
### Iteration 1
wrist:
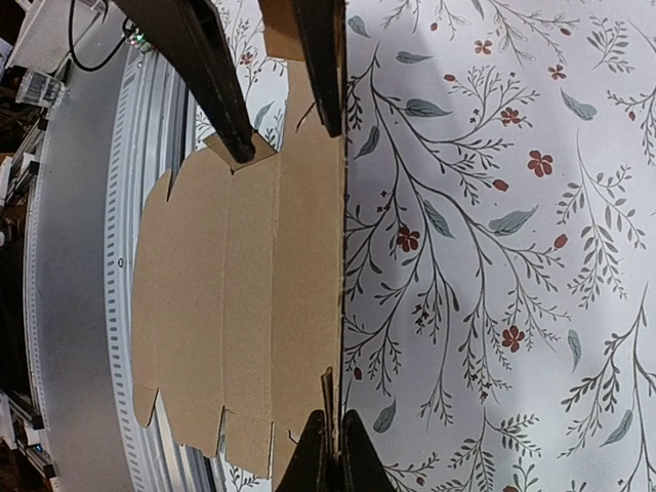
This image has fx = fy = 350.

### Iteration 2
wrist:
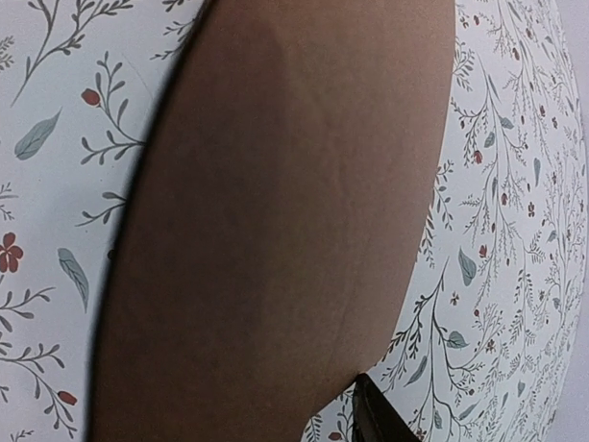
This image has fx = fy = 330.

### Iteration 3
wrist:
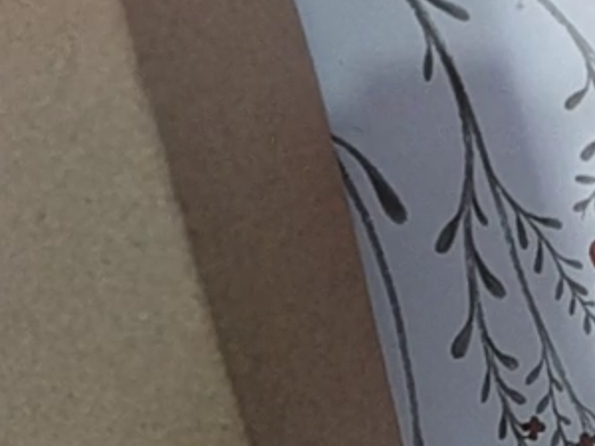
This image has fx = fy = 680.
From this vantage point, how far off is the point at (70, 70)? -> Seen from the camera, the point at (70, 70) lies at a depth of 6.1 cm.
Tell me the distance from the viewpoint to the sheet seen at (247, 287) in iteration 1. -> Looking through the camera, the sheet seen at (247, 287) in iteration 1 is about 25.6 cm away.
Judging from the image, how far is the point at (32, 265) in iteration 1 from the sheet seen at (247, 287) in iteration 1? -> Straight-line distance, the point at (32, 265) in iteration 1 to the sheet seen at (247, 287) in iteration 1: 60.2 cm.
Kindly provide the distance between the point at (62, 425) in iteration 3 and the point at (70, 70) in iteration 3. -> The point at (62, 425) in iteration 3 and the point at (70, 70) in iteration 3 sit about 3.9 cm from each other.
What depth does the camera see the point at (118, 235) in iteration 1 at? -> The camera sees the point at (118, 235) in iteration 1 at a depth of 35.7 cm.
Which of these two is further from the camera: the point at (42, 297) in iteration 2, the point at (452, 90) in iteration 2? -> Comparing the point at (452, 90) in iteration 2 and the point at (42, 297) in iteration 2, the more distant object is the point at (452, 90) in iteration 2.
